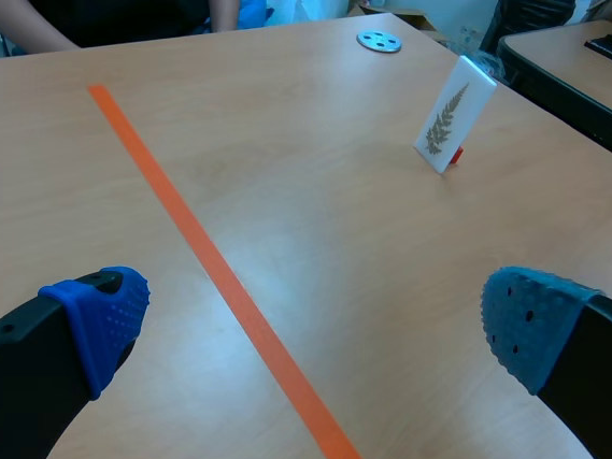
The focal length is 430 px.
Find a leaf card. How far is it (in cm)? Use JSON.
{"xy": [453, 117], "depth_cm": 43.9}
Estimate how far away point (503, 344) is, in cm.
10.2
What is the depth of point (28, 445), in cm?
7.4
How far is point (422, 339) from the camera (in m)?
0.337
